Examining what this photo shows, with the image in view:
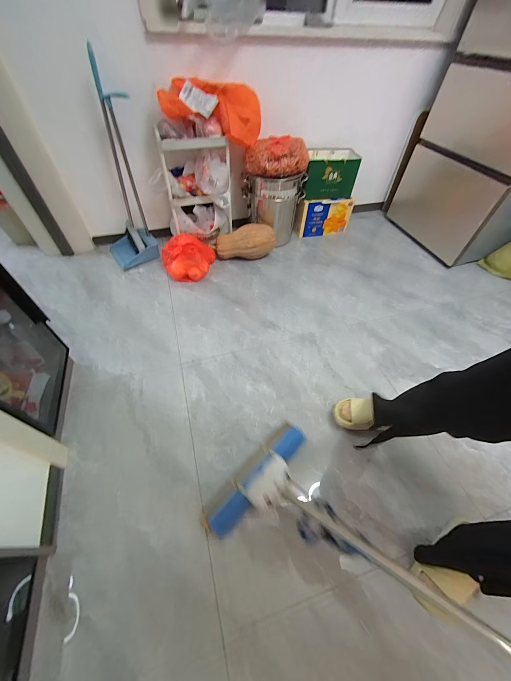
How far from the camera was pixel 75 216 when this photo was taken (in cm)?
131.2

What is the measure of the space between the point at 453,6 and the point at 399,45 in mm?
285

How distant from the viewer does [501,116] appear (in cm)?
124.0

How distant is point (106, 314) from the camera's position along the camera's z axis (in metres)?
1.190

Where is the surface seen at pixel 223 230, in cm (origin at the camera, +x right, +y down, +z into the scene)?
(-17.9, -61.1, 143.1)

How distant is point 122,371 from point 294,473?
0.744 meters

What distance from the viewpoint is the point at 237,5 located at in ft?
3.050

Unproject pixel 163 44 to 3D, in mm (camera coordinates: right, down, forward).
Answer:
(-336, -1083, 947)

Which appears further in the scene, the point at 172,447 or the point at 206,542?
the point at 172,447

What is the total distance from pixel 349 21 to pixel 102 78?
107.3 centimetres

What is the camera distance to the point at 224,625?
2.016 ft

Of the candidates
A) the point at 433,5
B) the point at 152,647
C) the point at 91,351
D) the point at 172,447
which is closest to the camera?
the point at 152,647

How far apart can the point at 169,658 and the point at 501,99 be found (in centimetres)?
237.4

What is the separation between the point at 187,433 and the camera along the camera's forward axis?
2.904ft

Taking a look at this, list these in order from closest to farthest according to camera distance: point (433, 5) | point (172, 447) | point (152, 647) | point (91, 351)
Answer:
point (152, 647)
point (172, 447)
point (91, 351)
point (433, 5)

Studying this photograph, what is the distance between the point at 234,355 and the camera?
1084 mm

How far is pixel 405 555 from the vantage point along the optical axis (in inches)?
26.88

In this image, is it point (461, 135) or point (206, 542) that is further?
point (461, 135)

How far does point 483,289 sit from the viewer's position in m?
1.357

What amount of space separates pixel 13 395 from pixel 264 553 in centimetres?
84.9

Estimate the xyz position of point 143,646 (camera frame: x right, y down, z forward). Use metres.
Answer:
(-0.263, 0.716, 0.606)

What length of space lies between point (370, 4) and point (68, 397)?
2054 millimetres

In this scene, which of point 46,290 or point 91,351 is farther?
point 46,290
